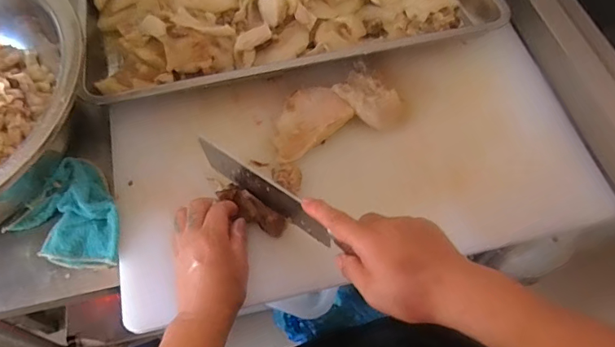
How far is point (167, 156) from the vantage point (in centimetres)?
58.4

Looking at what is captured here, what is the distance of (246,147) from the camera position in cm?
60.0

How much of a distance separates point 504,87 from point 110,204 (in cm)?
53.8

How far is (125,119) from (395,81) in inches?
14.71

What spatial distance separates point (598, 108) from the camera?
1.889 feet

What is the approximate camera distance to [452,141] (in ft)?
1.98

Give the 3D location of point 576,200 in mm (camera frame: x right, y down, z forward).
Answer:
(320, 33, 548)

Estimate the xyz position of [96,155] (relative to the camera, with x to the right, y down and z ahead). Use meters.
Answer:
(-0.302, -0.025, 0.644)

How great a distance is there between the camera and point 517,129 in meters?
0.60

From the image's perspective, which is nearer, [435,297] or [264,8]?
[435,297]

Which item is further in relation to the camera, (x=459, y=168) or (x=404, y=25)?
(x=404, y=25)

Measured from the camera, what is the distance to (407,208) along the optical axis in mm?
556

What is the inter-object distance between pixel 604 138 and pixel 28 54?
775mm

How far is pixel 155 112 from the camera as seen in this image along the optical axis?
60.0 centimetres

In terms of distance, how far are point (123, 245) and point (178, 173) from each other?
4.32 inches

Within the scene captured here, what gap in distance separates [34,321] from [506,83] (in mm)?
1237

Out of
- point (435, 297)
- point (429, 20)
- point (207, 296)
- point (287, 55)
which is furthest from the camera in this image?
point (429, 20)

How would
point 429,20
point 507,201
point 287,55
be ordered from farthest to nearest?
point 429,20, point 287,55, point 507,201

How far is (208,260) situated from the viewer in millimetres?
449

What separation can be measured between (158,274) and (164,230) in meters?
0.05

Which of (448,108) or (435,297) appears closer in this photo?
(435,297)

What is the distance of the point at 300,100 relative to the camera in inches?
24.23

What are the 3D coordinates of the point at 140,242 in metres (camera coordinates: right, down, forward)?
(-0.199, 0.082, 0.535)
